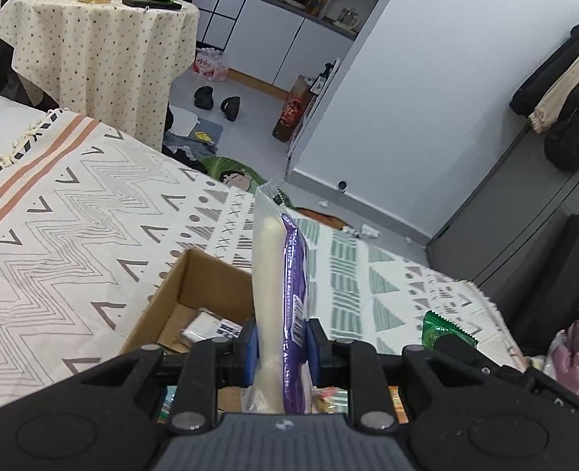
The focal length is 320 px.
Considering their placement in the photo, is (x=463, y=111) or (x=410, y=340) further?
(x=463, y=111)

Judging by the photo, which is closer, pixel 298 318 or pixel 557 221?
pixel 298 318

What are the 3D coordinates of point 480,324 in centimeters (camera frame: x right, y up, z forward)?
(43.4, -19.6, 61.5)

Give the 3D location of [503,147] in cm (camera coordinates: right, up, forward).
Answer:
(109.5, 46.2, 133.8)

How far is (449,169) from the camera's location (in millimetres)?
1472

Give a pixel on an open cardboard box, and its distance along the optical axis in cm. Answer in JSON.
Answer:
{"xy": [191, 289], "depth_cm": 37.0}

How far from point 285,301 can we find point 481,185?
172.1 centimetres

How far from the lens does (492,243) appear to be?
1278 mm

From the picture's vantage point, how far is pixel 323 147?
1.499 metres

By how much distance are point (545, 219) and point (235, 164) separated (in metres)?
1.426

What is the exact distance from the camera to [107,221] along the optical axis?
427mm

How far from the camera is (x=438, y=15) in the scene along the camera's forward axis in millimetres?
1012

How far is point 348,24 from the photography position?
2.283 m

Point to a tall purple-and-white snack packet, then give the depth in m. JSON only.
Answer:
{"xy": [282, 272], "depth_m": 0.136}

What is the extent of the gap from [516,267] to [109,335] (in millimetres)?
889

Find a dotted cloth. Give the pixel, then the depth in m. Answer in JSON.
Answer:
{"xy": [101, 51], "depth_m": 0.529}

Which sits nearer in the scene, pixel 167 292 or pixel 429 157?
pixel 167 292

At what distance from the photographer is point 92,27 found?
18.83 inches

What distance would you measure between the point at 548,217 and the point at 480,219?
0.433 metres

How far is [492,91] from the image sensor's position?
1171 mm
